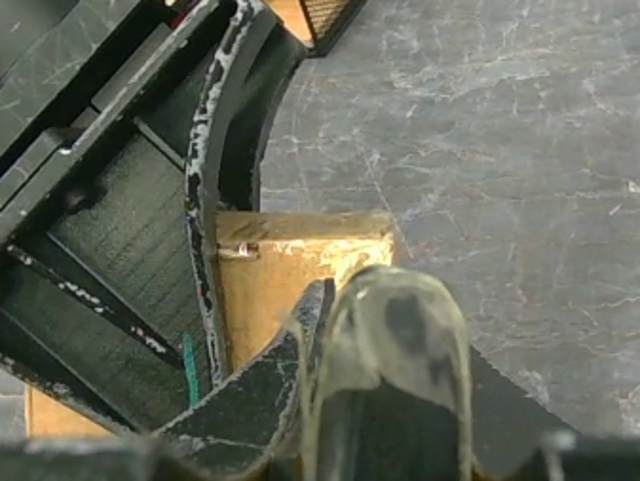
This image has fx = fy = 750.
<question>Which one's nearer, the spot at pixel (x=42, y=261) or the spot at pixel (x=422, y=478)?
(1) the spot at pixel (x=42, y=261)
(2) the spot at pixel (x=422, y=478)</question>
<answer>2</answer>
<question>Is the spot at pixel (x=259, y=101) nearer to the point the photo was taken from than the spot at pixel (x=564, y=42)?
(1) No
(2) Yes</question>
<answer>2</answer>
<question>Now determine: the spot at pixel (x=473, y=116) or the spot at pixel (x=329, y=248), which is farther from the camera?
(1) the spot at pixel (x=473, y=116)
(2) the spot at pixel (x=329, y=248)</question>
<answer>1</answer>
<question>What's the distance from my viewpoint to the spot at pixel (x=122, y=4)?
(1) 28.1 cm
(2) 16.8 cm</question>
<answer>2</answer>
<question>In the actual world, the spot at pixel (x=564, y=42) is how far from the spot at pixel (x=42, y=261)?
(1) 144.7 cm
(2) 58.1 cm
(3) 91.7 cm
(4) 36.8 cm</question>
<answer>4</answer>
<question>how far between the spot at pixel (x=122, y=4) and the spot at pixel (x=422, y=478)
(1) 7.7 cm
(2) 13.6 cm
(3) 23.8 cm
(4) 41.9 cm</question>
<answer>2</answer>
